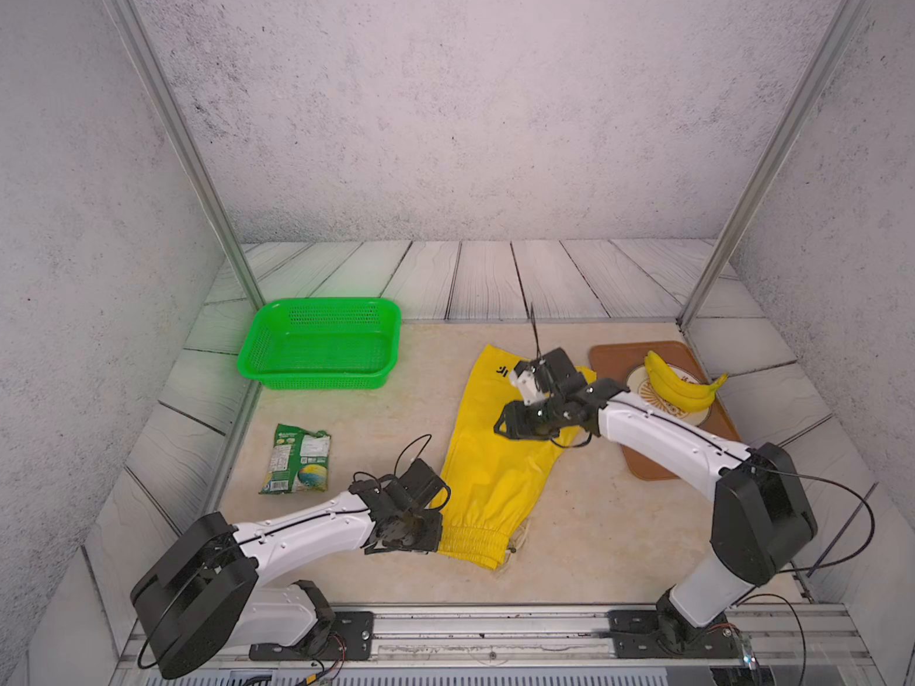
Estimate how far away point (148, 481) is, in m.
0.780
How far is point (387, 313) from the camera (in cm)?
118.3
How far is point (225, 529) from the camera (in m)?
0.461
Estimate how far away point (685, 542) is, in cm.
85.0
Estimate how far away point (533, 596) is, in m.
0.787
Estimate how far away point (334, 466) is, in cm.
95.8
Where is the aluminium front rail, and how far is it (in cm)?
(464, 647), 73.5 cm
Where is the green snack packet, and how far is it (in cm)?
(300, 459), 93.6 cm
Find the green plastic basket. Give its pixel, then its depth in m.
(288, 343), 1.180 m
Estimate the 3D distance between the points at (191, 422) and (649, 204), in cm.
110.7
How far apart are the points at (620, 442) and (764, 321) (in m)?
0.614
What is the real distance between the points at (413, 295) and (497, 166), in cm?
40.9
